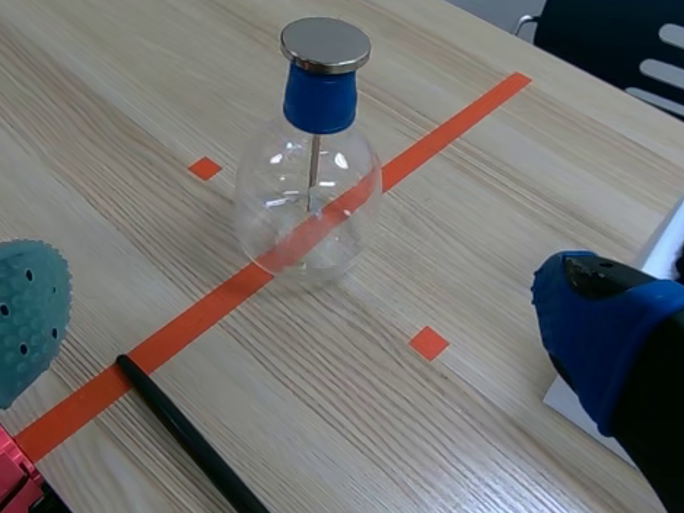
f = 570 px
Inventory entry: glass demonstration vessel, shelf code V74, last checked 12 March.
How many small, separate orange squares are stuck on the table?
Two small squares.
Camera-to-flask at 308,198 range? Use millimeters. Leave out the unit.
325
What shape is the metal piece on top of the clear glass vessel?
It is a flat, round disc.
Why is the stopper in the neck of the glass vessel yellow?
The stopper isn't yellow; it's blue.
In three-dimensional space, how far apart are the flask at 308,198 and the surface at 680,459? Use millimeters. Leave out the unit.
262
How far back from the surface at 603,448 is the surface at 626,255 along the optical axis? Use millimeters. Leave out the unit.
100
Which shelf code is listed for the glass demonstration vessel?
The listed shelf code is V74.
